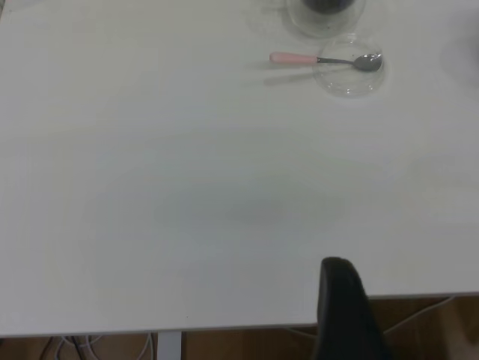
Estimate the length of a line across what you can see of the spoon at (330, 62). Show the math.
Physical span ≈ 13.6 cm
Endpoints: (270, 61), (381, 63)
Apparent span = √((381 − 270)² + (63 − 61)²) = 111 px
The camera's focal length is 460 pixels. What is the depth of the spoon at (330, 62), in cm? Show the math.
Distance = focal length × physical span / apparent span = 460 × 13.6 / 111 = 56.4 cm
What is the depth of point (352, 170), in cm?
51.2
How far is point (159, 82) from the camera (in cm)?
56.9
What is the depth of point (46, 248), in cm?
48.2
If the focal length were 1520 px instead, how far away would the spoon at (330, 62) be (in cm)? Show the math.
Distance = focal length × physical span / apparent span = 1520 × 13.6 / 111 = 186.2 cm
